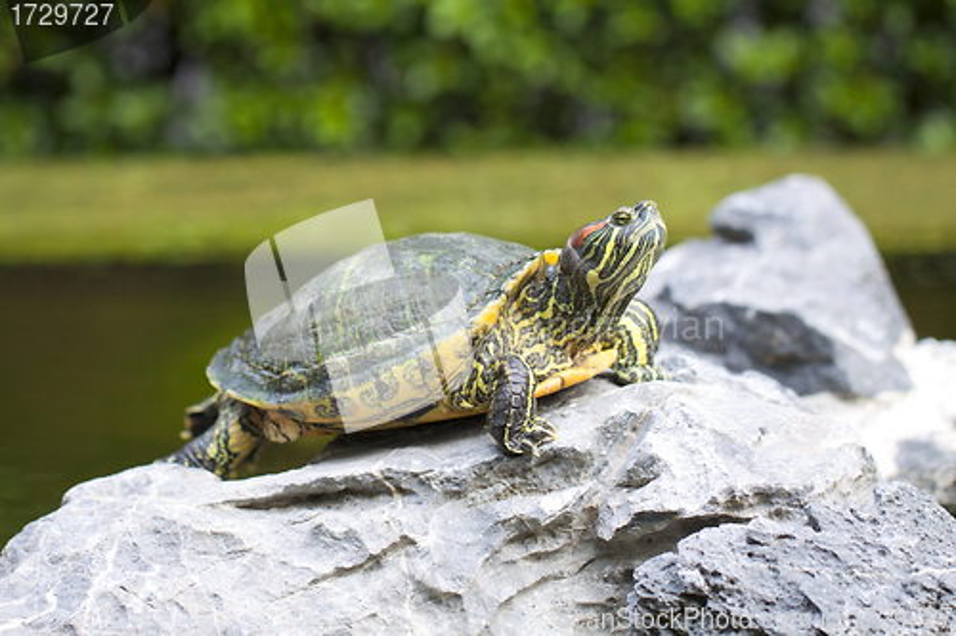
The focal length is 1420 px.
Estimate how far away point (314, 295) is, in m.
0.76
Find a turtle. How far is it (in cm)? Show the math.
Location: (436, 339)
Edge pixels: (188, 411), (658, 258)
Span in the image = sqrt((658 - 188)**2 + (411 - 258)**2) = 494 px
True span ~ 25.5 cm
Distance from the camera = focal length * true span / span in the image = 1420 * 25.5 / 494 = 73.3 cm
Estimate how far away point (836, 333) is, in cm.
91.6
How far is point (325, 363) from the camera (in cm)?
72.9
